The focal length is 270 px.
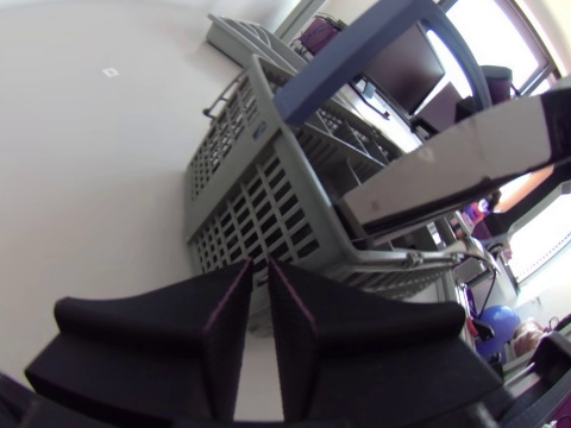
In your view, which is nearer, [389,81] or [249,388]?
[249,388]

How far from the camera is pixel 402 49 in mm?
1097

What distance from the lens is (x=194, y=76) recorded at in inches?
13.13

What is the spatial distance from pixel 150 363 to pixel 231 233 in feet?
0.34

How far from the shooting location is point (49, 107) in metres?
0.15

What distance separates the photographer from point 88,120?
0.18m

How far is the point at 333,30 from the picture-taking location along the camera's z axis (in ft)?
3.69

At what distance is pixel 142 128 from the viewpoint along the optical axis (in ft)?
0.71

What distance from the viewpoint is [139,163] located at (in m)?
0.20

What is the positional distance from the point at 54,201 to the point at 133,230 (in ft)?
0.20

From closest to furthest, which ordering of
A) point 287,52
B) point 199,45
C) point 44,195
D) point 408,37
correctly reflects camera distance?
point 44,195 < point 199,45 < point 287,52 < point 408,37

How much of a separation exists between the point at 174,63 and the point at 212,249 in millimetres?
316

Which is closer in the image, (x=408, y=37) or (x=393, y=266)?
(x=393, y=266)

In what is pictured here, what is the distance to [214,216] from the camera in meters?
0.15

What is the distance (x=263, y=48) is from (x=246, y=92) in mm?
448

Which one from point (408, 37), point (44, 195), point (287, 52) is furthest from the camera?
point (408, 37)

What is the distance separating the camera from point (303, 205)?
0.10m

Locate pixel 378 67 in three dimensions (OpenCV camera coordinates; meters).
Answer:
(0.486, -0.720, 1.152)

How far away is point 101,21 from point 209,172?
1.228 ft

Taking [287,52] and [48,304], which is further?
[287,52]

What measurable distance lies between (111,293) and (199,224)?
70 millimetres

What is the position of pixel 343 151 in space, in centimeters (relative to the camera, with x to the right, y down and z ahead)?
(4.5, -4.7, 20.1)

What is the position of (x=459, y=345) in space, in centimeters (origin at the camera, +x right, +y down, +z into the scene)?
(3.7, 2.8, 4.3)
